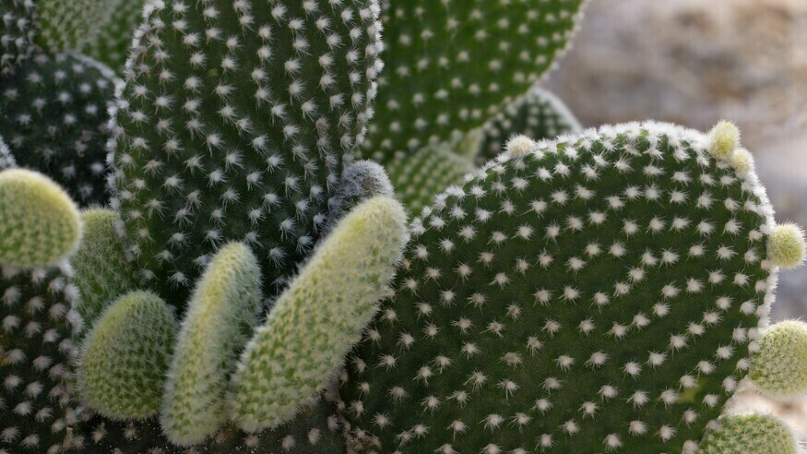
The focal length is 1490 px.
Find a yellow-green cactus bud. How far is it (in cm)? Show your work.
Location: (319, 315)
Edges: (242, 426), (397, 201)
Apparent span = sqrt((397 - 242)^2 + (426 - 201)^2) = 273 px
True span ≈ 5.9 cm
Distance from the camera = focal length * true span / apparent span = 1490 * 5.9 / 273 = 32.2 cm
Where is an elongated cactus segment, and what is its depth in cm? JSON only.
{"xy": [566, 319], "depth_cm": 34.0}
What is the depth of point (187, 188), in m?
0.35
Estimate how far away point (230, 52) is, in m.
0.34
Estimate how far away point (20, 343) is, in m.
0.32
